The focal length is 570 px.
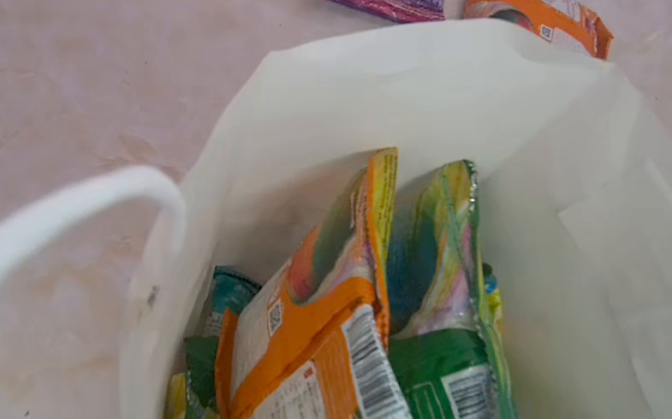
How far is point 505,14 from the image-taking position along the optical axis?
1.760ft

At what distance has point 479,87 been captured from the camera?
20.4 cm

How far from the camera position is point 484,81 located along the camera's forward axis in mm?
202

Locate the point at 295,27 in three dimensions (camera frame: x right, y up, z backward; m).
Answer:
(-0.038, 0.147, -0.496)

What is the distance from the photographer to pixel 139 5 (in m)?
0.45

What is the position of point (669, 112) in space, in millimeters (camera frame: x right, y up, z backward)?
(328, 91, -627)

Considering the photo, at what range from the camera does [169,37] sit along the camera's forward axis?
44.8 cm

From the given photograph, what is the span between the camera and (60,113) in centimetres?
39.5

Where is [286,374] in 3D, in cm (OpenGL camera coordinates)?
(-1.8, -5.1, -18.8)

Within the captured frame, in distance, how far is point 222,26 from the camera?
0.47m

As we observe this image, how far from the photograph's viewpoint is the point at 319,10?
0.51 m

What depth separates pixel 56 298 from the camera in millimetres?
354
